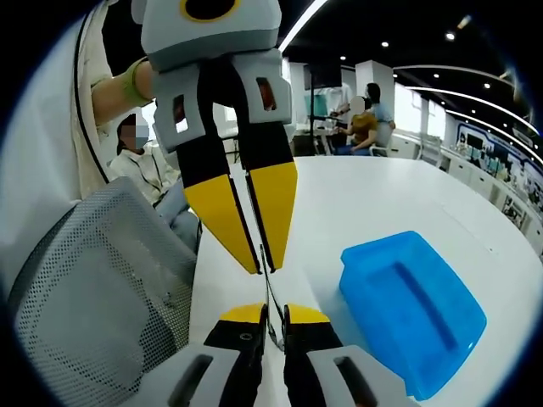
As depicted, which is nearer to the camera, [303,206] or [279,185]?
[279,185]

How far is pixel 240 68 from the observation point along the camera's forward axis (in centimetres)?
6.8

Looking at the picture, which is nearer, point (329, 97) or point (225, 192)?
point (225, 192)

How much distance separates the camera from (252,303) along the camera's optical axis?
17.7 cm

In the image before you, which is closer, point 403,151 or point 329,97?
point 329,97

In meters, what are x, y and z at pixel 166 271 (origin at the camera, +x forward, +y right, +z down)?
(0.193, -0.138, 0.071)

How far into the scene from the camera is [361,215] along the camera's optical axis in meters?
0.311

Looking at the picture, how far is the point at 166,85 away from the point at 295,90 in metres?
4.554

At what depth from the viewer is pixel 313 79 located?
140.1cm

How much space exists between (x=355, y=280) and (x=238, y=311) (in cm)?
11.1

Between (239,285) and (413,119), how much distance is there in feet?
20.361

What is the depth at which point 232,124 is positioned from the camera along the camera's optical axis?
141.88 inches

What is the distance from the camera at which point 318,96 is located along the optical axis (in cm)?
147.5

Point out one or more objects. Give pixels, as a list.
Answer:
- container (416, 309)
- grey mesh chair (94, 271)

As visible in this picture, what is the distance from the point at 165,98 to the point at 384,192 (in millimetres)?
474

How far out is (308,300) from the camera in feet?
0.578

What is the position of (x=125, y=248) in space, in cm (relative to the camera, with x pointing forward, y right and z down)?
(15.3, -17.2, 3.6)

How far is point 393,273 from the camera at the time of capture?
0.613 ft
